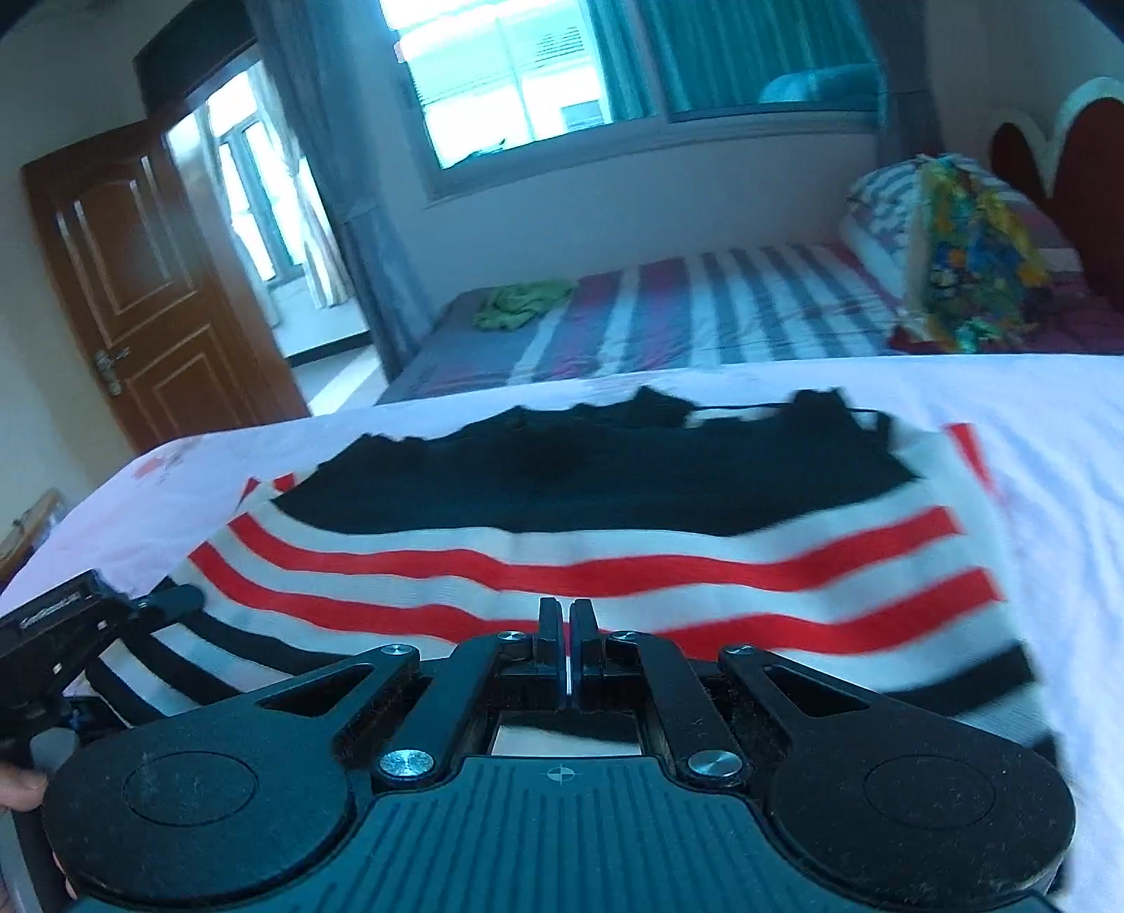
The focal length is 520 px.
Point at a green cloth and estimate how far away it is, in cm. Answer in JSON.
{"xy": [520, 301], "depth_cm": 142.4}
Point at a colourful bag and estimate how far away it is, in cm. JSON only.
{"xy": [976, 274], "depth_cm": 80.8}
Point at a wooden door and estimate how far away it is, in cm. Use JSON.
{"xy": [133, 280], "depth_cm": 141.1}
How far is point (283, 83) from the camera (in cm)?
115.8
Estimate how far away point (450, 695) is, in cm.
7.2
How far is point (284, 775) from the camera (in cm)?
4.8
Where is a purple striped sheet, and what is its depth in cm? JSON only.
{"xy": [702, 309], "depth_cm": 115.3}
